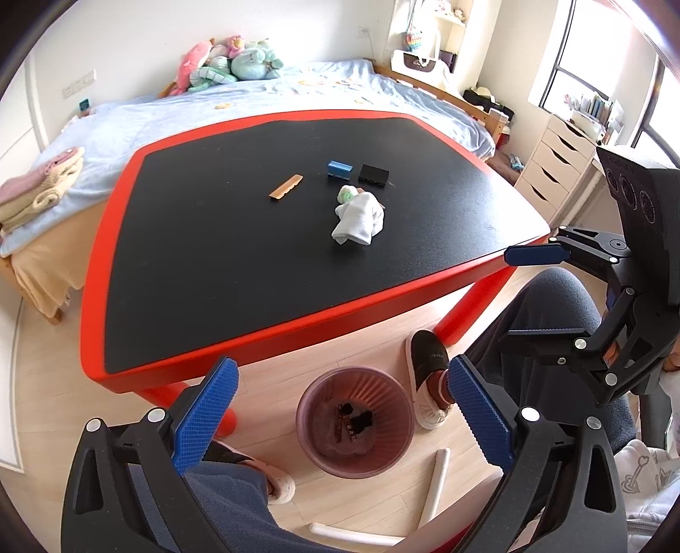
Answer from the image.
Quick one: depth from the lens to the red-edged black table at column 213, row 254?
approx. 24.1 cm
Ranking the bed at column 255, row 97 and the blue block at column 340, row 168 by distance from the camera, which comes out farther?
the bed
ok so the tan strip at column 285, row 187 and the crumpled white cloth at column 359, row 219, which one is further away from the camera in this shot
the tan strip
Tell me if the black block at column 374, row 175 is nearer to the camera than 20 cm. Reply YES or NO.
NO
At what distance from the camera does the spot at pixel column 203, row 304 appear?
approx. 20.8 cm
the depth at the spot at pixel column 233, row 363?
approx. 10.5 cm
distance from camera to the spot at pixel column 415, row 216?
approx. 31.4 cm
